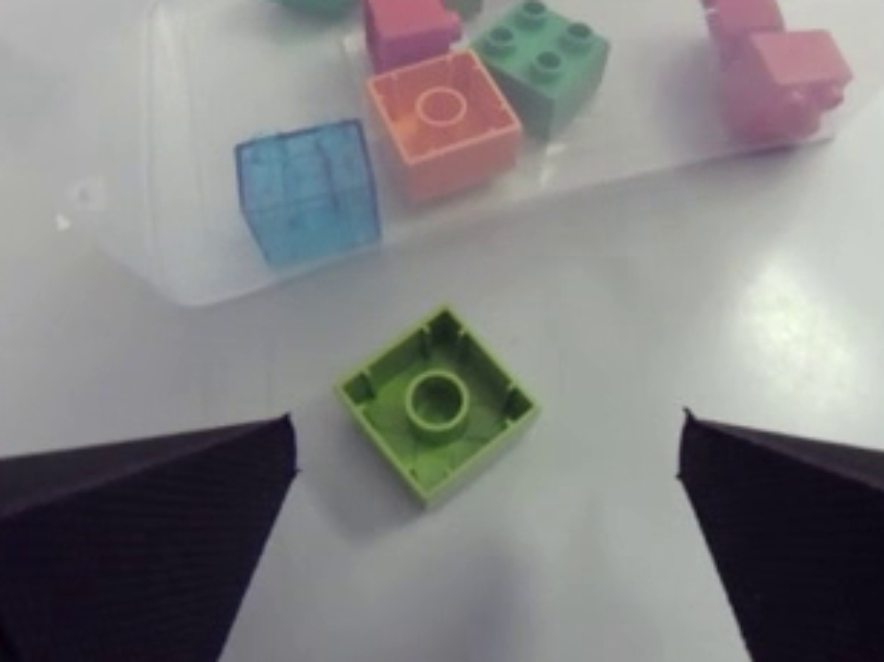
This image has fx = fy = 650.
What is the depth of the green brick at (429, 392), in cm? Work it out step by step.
True size ≈ 3.3 cm
Edge pixels: (391, 344), (485, 461)
Size in pixels = √((485 − 391)² + (461 − 344)²) = 150 px
Distance from the camera = focal length × true size / size in pixels = 650 × 3.3 / 150 = 14.3 cm
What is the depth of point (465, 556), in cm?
13.8
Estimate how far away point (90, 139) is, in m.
0.19
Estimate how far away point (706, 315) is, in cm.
16.9
